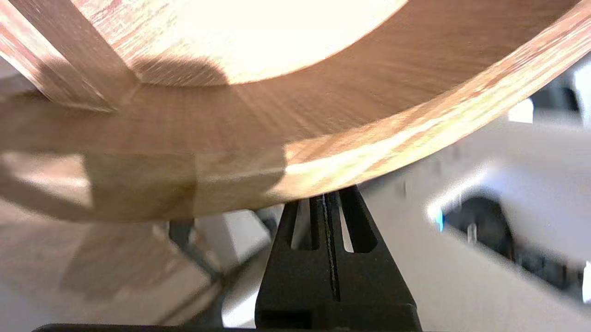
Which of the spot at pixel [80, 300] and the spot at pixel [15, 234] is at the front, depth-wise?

The spot at pixel [15, 234].

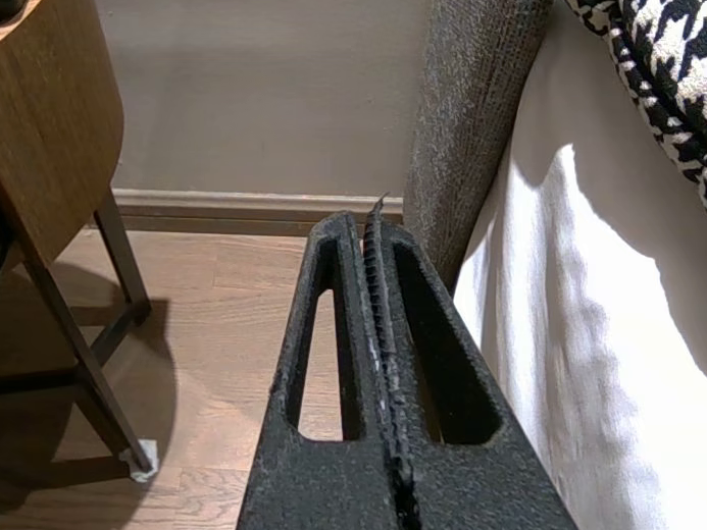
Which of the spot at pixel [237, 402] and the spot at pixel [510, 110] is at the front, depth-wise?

The spot at pixel [510, 110].

